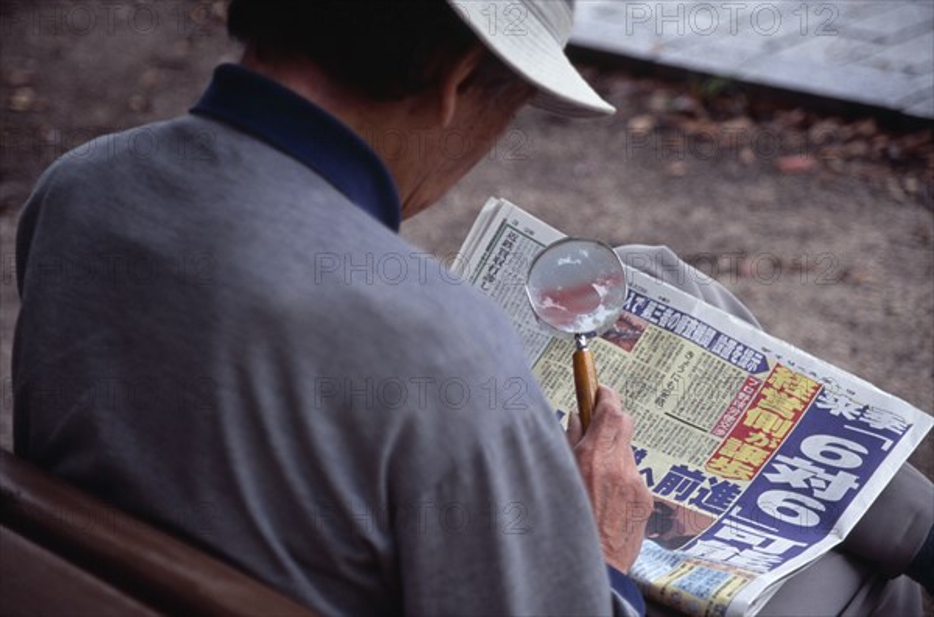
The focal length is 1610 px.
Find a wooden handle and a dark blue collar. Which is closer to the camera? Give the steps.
Wooden handle: at (586, 385), depth ≈ 124.7 cm
Dark blue collar: at (304, 137), depth ≈ 103.3 cm
Compare the depths: 103.3 < 124.7
Closer to the camera: dark blue collar
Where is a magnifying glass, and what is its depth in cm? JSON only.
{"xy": [578, 303], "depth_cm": 133.3}
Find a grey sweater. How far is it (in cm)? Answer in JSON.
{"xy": [290, 384], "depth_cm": 98.2}
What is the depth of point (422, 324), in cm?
97.9
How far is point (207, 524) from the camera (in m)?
1.02
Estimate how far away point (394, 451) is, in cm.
98.2
